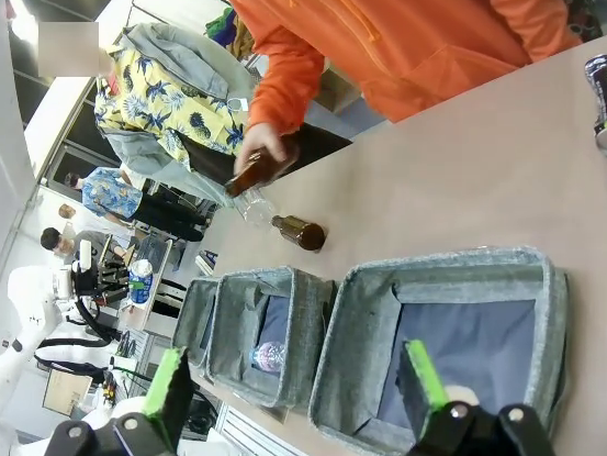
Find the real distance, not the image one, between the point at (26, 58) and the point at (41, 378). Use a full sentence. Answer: A string stretched from the point at (26, 58) to the point at (41, 378) would measure 390.9 cm.
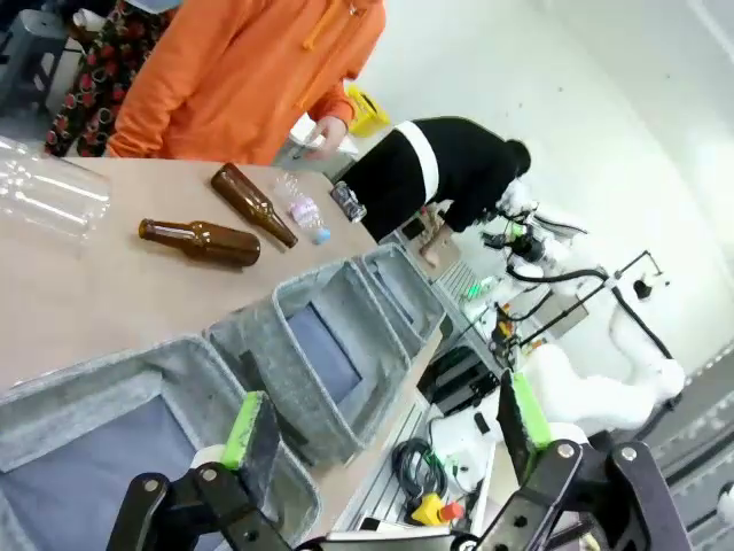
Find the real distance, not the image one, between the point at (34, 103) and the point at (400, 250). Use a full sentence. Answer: A string stretched from the point at (34, 103) to the point at (400, 250) would measure 180.3 cm.
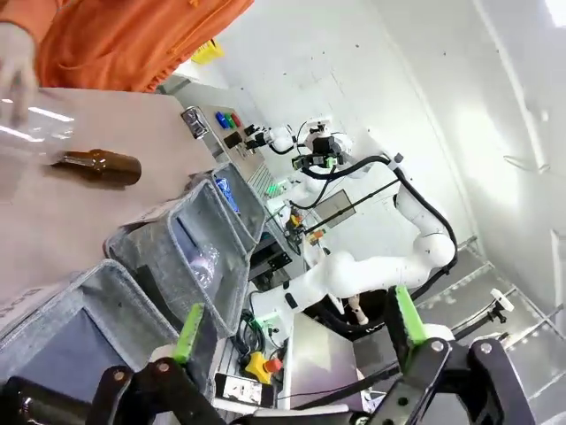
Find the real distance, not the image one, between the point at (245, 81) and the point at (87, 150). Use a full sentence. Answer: A string stretched from the point at (245, 81) to the point at (87, 150) would measure 281.4 cm.
